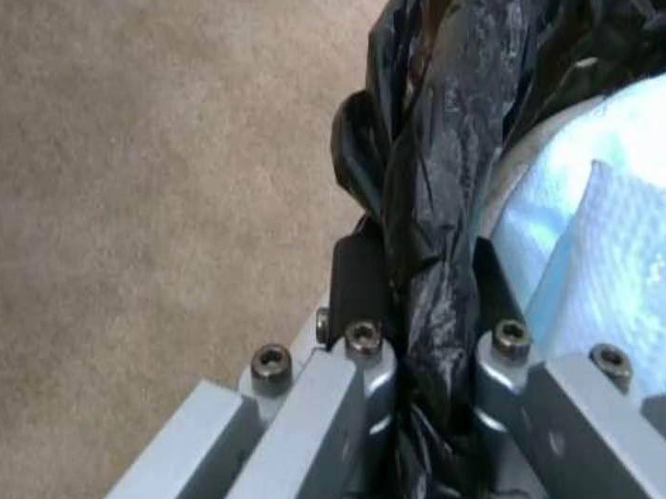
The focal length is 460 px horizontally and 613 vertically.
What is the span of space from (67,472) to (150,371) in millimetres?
90

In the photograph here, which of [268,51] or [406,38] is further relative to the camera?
[268,51]

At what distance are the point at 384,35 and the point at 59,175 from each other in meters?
0.471

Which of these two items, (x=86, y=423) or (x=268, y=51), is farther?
(x=268, y=51)

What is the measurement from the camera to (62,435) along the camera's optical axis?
0.415 metres

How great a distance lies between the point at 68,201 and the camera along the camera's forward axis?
0.479 meters

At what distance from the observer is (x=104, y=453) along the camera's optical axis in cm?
42.4

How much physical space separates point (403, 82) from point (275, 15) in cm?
65.5

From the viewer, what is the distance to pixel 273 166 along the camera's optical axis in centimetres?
61.4

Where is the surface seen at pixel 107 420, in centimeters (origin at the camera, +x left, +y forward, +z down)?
(20.3, 43.3, 11.6)

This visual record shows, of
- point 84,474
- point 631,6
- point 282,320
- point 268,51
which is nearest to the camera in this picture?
point 631,6

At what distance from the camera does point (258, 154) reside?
607 mm

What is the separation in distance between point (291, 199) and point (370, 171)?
49.9cm

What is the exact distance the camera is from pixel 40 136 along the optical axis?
1.595ft

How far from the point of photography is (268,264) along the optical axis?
1.844 feet

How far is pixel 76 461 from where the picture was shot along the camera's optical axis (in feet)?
1.352

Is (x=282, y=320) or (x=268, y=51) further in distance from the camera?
(x=268, y=51)

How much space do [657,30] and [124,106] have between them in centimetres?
53.1

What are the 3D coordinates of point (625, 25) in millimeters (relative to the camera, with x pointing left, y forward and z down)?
(-99, 145, -57)

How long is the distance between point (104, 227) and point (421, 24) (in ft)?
1.498

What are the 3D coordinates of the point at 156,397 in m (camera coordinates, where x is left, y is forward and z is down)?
(0.169, 0.458, 0.107)

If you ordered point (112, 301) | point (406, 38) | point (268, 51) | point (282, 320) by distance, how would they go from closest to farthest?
point (406, 38)
point (112, 301)
point (282, 320)
point (268, 51)

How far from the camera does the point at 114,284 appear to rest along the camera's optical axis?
0.474 metres
